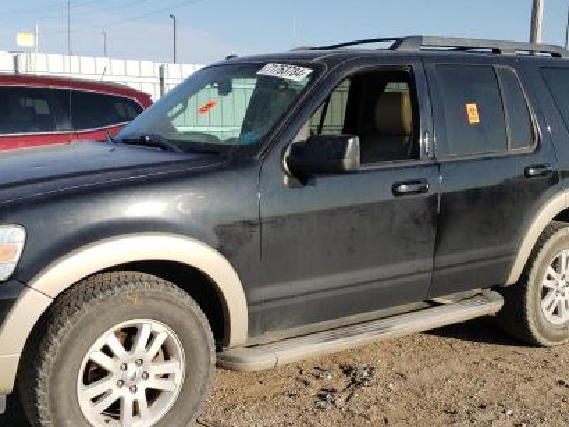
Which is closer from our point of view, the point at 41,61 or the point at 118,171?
the point at 118,171

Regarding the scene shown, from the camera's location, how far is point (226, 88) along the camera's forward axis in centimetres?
427

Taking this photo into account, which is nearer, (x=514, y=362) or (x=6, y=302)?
(x=6, y=302)

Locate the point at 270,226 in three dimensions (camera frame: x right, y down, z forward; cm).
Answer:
(-7, 6, 348)

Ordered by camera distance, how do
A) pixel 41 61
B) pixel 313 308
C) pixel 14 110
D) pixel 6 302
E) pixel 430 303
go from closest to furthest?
pixel 6 302 < pixel 313 308 < pixel 430 303 < pixel 14 110 < pixel 41 61

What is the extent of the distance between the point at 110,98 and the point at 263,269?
4614 millimetres

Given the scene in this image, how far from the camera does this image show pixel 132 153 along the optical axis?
3726 mm

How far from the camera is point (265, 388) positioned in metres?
4.11

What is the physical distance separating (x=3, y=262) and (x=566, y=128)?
3.69 metres

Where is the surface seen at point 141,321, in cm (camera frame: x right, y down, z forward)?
(-62, 47, 310)

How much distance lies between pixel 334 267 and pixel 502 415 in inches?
46.9

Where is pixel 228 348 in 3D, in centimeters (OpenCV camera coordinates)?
(-27, 66, 353)

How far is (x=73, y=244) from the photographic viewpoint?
9.60 feet

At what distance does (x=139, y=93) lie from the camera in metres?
7.76

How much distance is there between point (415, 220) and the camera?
4.02m

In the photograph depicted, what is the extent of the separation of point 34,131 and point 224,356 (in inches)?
173

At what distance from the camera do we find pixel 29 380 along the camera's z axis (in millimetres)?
2906

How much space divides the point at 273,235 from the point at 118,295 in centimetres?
83

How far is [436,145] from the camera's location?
13.8 feet

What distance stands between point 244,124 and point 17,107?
3998mm

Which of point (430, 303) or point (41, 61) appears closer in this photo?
point (430, 303)

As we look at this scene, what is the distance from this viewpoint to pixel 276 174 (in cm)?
353

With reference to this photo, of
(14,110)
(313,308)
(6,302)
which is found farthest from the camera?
(14,110)
